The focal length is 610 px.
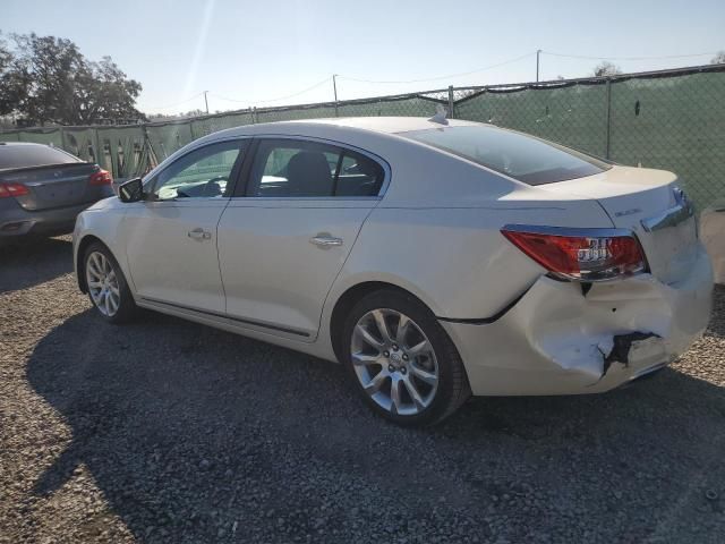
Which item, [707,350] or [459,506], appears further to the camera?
[707,350]

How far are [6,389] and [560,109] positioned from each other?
20.8 feet

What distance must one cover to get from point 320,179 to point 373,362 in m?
1.05

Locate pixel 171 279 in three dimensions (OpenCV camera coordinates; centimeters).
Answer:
(-133, 5, 425)

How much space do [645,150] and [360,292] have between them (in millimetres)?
5215

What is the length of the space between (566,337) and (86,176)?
7.21 m

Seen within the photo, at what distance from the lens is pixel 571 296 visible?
2.50 meters

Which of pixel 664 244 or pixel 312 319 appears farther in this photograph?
pixel 312 319

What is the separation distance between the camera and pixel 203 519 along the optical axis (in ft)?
8.23

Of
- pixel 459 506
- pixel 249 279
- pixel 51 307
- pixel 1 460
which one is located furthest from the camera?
pixel 51 307

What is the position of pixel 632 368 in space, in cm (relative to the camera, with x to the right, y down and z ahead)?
(117, 42, 263)

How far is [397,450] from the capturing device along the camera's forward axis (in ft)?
9.67

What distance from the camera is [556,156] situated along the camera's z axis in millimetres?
3436

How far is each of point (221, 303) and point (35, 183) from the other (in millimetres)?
4918

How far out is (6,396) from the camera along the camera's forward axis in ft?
12.5

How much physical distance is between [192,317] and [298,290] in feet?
3.89

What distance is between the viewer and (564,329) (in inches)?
101

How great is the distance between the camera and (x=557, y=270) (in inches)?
98.0

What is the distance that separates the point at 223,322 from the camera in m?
3.95

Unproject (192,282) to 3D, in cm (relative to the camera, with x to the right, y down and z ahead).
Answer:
(-114, 7, 409)

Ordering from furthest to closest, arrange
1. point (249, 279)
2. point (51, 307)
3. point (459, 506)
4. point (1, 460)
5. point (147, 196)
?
point (51, 307) → point (147, 196) → point (249, 279) → point (1, 460) → point (459, 506)

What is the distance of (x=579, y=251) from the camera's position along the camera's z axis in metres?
2.47
